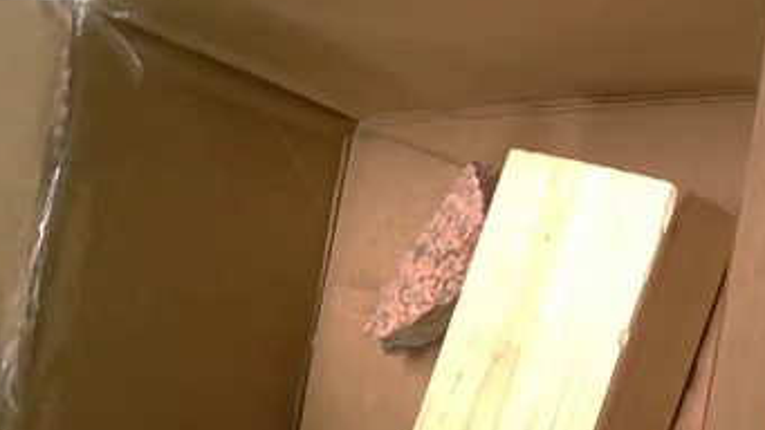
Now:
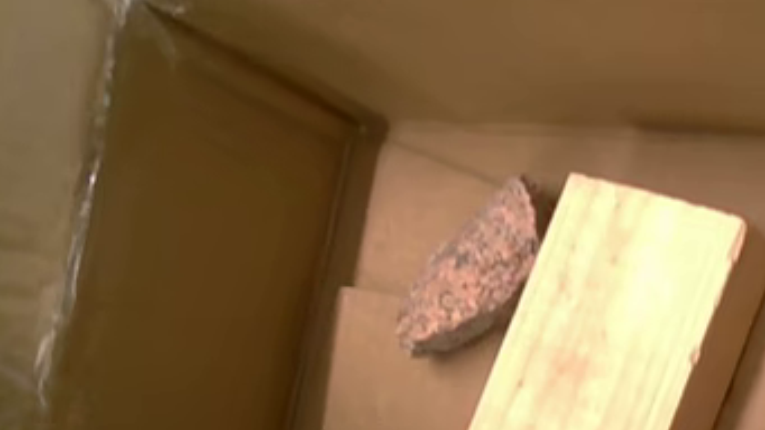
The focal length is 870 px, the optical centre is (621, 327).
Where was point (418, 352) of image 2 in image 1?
[389, 349]
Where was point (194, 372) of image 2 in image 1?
[165, 372]
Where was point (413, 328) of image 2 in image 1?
[377, 325]
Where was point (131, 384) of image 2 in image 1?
[100, 385]
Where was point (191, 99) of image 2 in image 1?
[154, 105]
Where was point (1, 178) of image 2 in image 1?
out of view
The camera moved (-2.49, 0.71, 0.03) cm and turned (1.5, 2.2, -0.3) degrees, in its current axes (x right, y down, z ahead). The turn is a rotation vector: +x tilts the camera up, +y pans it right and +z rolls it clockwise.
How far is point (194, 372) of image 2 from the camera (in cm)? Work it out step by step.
In image 1: (165, 372)
Lens distortion: small
With the camera's turn undone = (165, 372) rotated by (-1.5, -2.2, 0.3) degrees = (120, 394)
Parallax in x = 120 − 194 = -74 px
Pixels from centre = 120 − 621 = -501 px
Depth = (focal length × move right − pixels from centre × move ahead) / parallax = (870 × (-2.49) − (-501) × 0.03) / (-74) = (-2166.3 − (-15.03)) / (-74) = -2151.27 / (-74) = 29.1 cm
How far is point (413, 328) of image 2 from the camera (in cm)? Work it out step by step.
In image 1: (377, 325)
Lens distortion: small
With the camera's turn undone = (377, 325) rotated by (-1.5, -2.2, 0.3) degrees = (340, 347)
Parallax in x = 340 − 413 = -73 px
Pixels from centre = 340 − 621 = -281 px
Depth = (focal length × move right − pixels from centre × move ahead) / parallax = (870 × (-2.49) − (-281) × 0.03) / (-73) = (-2166.3 − (-8.43)) / (-73) = -2157.87 / (-73) = 29.6 cm
